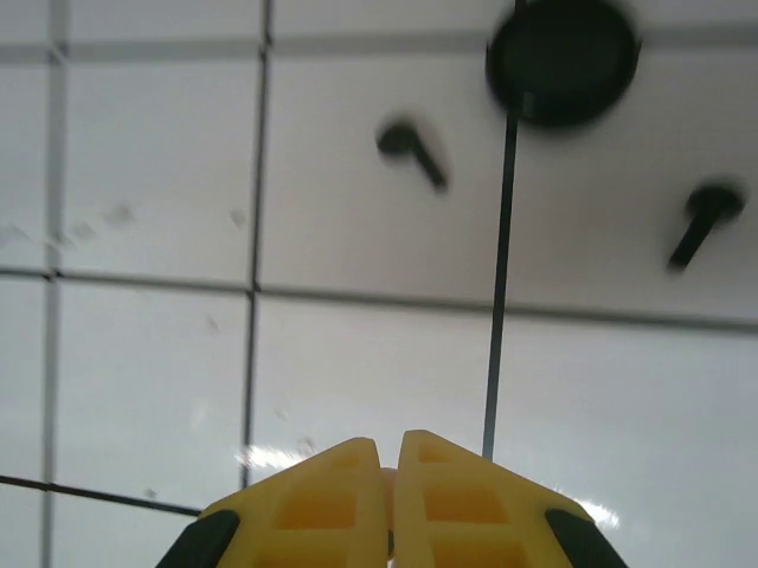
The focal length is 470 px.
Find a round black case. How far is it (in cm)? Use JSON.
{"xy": [563, 60], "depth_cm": 15.8}
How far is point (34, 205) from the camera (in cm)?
21.4
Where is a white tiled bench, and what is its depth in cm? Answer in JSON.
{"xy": [357, 356], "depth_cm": 18.8}
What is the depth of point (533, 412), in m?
0.176
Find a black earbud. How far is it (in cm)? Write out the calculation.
Position in the image: (415, 153)
Endpoints: (382, 129), (440, 166)
Span in pixels = √((440 - 382)² + (166 - 129)²) = 69 px
True span ≈ 2.7 cm
Depth = focal length · true span / span in pixels = 470 · 2.7 / 69 = 18.4 cm
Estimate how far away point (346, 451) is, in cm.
8.2
